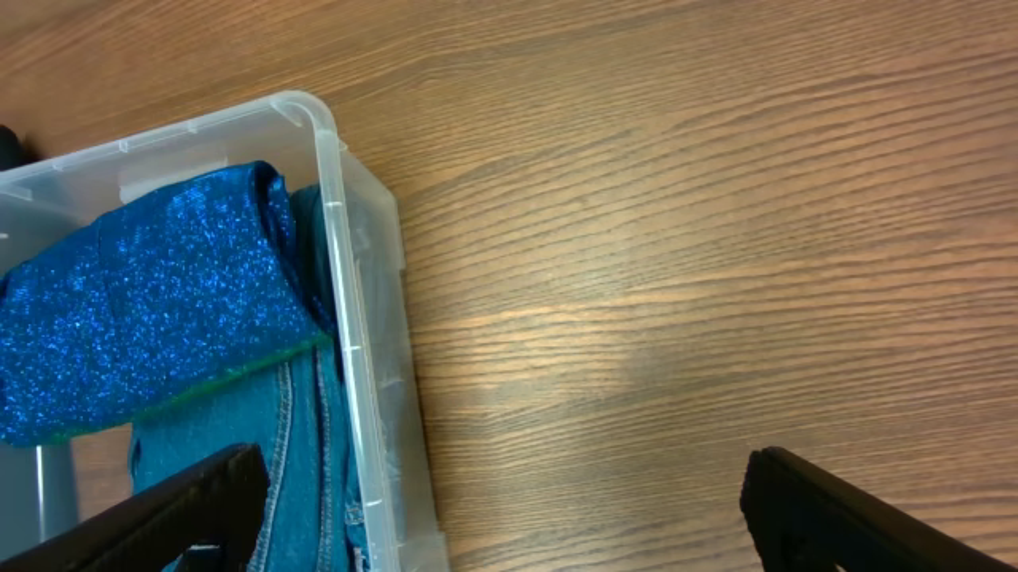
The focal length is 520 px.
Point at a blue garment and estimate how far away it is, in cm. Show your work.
Location: (161, 302)
Edges: (106, 213), (174, 400)
Apparent size = √((174 − 106)² + (400 − 213)²) = 199 px
Real size ≈ 12.7 cm
Distance = focal length × real size ÷ apparent size = 520 × 12.7 ÷ 199 = 33.2 cm
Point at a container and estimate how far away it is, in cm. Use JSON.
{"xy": [66, 189], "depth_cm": 35.0}
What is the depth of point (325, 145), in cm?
29.1
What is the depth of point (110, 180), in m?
0.348
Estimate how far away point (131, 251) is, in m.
0.315
